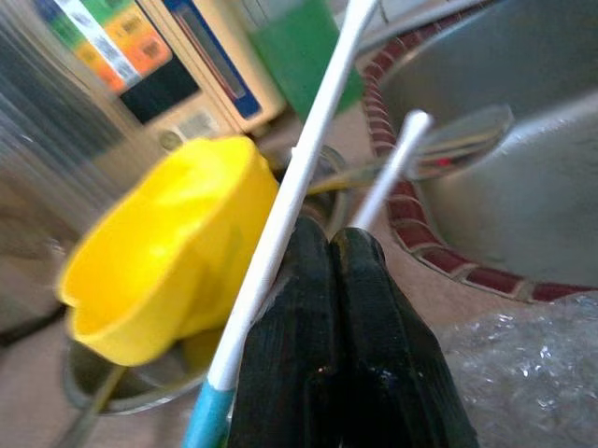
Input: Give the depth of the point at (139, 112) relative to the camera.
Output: 30.9 centimeters.
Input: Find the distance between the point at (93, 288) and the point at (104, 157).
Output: 14.5 centimeters.
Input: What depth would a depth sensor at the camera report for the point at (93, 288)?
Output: 16.7 centimeters.
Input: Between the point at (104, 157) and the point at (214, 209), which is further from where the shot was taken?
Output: The point at (104, 157).
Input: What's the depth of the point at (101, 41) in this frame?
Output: 27.6 centimeters.
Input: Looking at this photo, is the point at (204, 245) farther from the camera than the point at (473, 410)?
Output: Yes.
